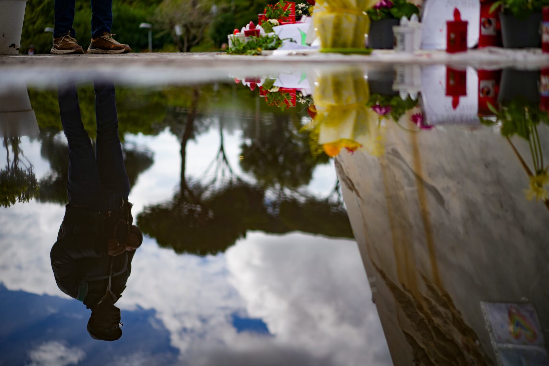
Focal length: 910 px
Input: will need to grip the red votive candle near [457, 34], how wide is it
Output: My estimate is 0.10 m.
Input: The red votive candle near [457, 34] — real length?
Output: 0.22 m.
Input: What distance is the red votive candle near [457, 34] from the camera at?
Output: It's roughly 4.65 m from the lens.
